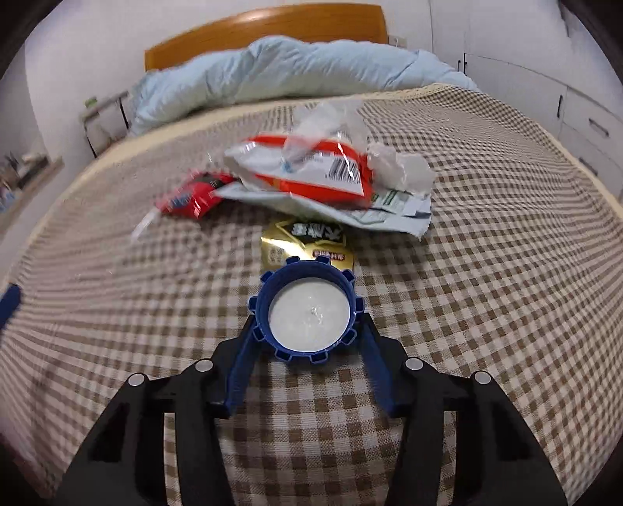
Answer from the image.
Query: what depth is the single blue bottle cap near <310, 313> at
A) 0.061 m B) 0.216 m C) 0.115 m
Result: C
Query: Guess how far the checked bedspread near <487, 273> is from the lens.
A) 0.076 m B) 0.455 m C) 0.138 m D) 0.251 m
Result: C
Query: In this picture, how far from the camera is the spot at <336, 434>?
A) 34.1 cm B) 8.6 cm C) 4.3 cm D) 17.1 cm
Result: B
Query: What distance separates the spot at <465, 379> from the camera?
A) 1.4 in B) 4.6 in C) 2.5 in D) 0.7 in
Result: C
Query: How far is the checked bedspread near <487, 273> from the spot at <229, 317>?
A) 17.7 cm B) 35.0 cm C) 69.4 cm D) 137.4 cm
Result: A
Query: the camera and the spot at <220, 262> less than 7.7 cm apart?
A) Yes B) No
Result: B
